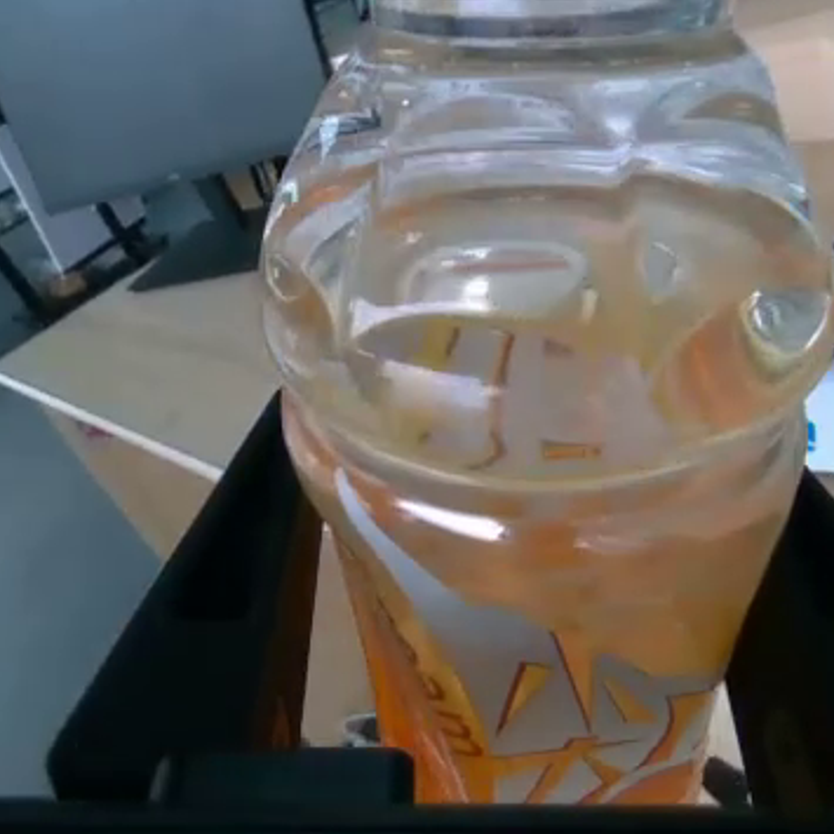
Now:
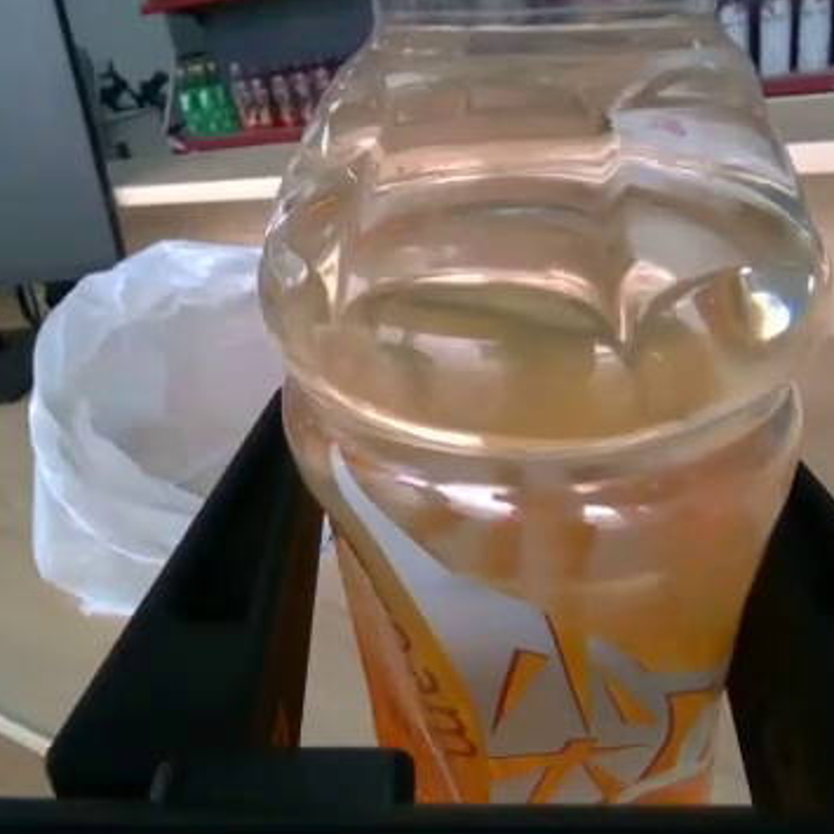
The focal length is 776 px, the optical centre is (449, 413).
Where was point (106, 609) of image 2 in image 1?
hidden
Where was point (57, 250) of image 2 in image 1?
[285, 126]
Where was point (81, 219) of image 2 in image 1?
[303, 94]
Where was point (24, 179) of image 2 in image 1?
[253, 62]
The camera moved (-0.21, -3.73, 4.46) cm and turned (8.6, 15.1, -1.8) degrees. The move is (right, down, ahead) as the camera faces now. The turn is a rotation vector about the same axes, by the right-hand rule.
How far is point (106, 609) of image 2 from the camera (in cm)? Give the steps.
Match in image 1: hidden, so can't triangulate
Estimated depth ≈ 46.2 cm
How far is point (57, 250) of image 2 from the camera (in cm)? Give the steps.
Match in image 1: (285, 126)
Lens distortion: small
Corrected for the turn = (285, 126) rotated by (-8.6, -15.1, 1.8) degrees = (74, 224)
Shift in y = 224 − 250 = -26 px
Pixels from centre = 224 − 413 = -189 px
Depth = (focal length × move down − pixels from centre × move ahead) ÷ shift = (776 × (-3.73) − (-189) × 4.46) ÷ (-26) = (-2894.48 − (-842.94)) ÷ (-26) = -2051.54 ÷ (-26) = 78.9 cm
